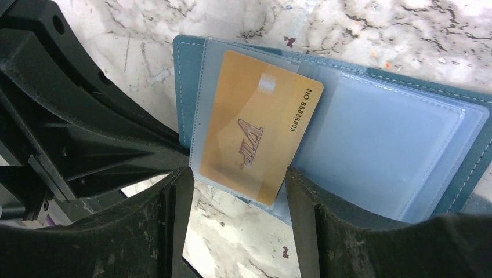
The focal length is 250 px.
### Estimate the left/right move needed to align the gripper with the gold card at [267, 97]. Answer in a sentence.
Seen from the wrist camera, the gold card at [267, 97] is offset from the fingertips by 16 mm to the right.

